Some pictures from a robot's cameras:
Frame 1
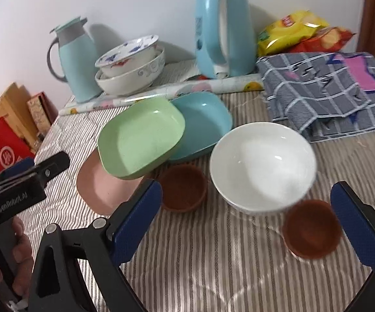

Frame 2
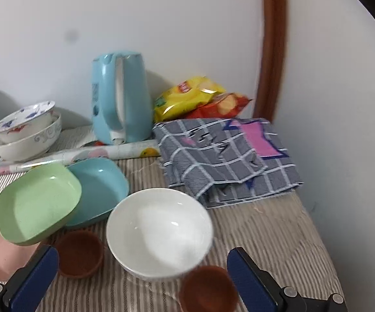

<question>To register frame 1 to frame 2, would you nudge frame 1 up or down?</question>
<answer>down</answer>
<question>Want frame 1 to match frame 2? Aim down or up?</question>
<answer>up</answer>
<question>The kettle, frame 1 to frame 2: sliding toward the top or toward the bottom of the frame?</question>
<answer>toward the bottom</answer>
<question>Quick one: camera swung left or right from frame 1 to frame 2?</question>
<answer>right</answer>
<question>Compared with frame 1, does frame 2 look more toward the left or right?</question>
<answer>right</answer>
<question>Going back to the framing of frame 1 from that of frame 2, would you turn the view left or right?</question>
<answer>left</answer>
